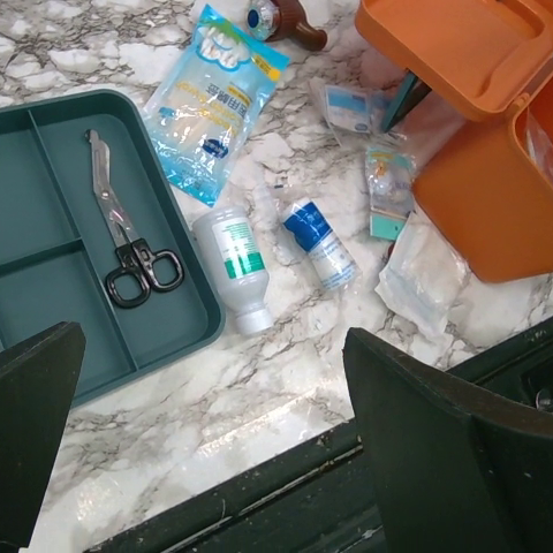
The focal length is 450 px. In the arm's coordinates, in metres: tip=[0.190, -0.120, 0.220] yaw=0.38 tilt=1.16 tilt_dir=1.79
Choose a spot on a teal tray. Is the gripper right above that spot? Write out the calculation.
Teal tray: at (8, 172)
Going straight down, the gripper lands at: (123, 371)
Error right in the image ≈ -0.093 m
Error up in the image ≈ 0.146 m
Image right, in the arm's axes = (cos(yaw), sin(yaw)) = (cos(0.38), sin(0.38)) = (0.929, 0.371)
Image up, in the arm's axes = (-sin(yaw), cos(yaw)) = (-0.371, 0.929)
Move = error right · image right + error up · image up = -0.093 · (0.929, 0.371) + 0.146 · (-0.371, 0.929) = (-0.141, 0.101) m
Target = tip + move = (0.190, -0.120) + (-0.141, 0.101) = (0.049, -0.019) m
Distance to move = √((-0.141)² + 0.101²) = 0.173 m
Lined up (within 0.02 m)? 0.173 ≥ 0.02, so no
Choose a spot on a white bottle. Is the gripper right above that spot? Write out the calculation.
White bottle: at (233, 259)
Going straight down, the gripper lands at: (123, 371)
Error right in the image ≈ 0.073 m
Error up in the image ≈ 0.083 m
Image right, in the arm's axes = (cos(yaw), sin(yaw)) = (cos(0.38), sin(0.38)) = (0.929, 0.371)
Image up, in the arm's axes = (-sin(yaw), cos(yaw)) = (-0.371, 0.929)
Move = error right · image right + error up · image up = 0.073 · (0.929, 0.371) + 0.083 · (-0.371, 0.929) = (0.037, 0.104) m
Target = tip + move = (0.190, -0.120) + (0.037, 0.104) = (0.227, -0.016) m
Distance to move = √(0.037² + 0.104²) = 0.110 m
Lined up (within 0.02 m)? 0.110 ≥ 0.02, so no
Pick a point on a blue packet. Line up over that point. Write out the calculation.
Blue packet: at (199, 115)
Going straight down, the gripper lands at: (123, 371)
Error right in the image ≈ 0.052 m
Error up in the image ≈ 0.219 m
Image right, in the arm's axes = (cos(yaw), sin(yaw)) = (cos(0.38), sin(0.38)) = (0.929, 0.371)
Image up, in the arm's axes = (-sin(yaw), cos(yaw)) = (-0.371, 0.929)
Move = error right · image right + error up · image up = 0.052 · (0.929, 0.371) + 0.219 · (-0.371, 0.929) = (-0.033, 0.223) m
Target = tip + move = (0.190, -0.120) + (-0.033, 0.223) = (0.157, 0.103) m
Distance to move = √((-0.033)² + 0.223²) = 0.225 m
Lined up before moving (within 0.02 m)? 0.225 ≥ 0.02, so no
